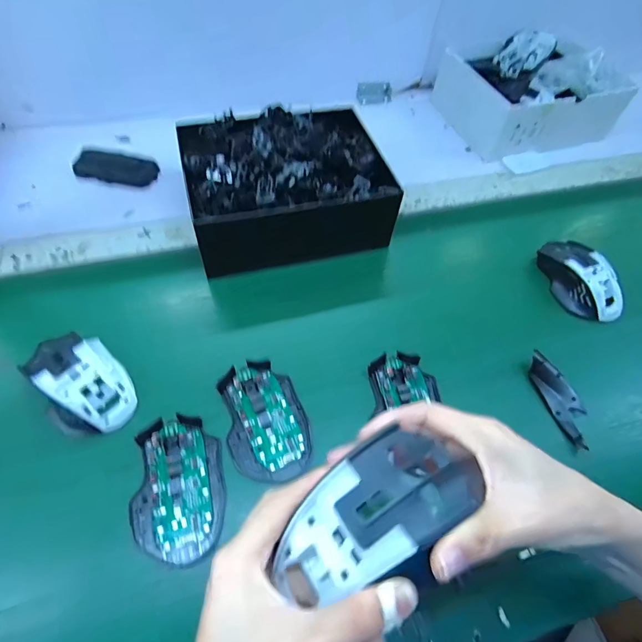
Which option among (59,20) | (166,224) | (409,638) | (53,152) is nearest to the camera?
(409,638)

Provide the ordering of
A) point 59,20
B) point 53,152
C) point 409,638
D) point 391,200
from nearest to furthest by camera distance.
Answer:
1. point 409,638
2. point 391,200
3. point 53,152
4. point 59,20

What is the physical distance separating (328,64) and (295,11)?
118 millimetres

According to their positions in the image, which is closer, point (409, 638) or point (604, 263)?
point (409, 638)

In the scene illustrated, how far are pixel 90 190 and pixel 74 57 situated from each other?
41.7 cm

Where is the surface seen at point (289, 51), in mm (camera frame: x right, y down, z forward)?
(-66, -571, 854)

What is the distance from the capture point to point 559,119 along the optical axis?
1.986 ft

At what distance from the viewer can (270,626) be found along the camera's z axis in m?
0.178

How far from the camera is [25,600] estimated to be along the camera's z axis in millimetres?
303

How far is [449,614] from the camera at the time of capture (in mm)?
306

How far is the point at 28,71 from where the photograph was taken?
71.4cm

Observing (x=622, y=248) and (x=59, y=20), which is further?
(x=59, y=20)

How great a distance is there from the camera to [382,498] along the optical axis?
196 mm

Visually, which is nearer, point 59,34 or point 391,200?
point 391,200

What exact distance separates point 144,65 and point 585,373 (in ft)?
3.225

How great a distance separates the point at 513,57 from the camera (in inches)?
26.87

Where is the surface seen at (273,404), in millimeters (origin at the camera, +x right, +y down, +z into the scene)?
(-45, 79, 381)

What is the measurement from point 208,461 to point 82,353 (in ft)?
0.505

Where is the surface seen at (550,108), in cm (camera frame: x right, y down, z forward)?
(33.2, -30.7, 58.5)

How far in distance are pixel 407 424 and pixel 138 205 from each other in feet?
1.505

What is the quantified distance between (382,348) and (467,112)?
548 mm

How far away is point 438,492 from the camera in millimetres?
205

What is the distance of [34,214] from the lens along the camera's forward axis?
0.507m
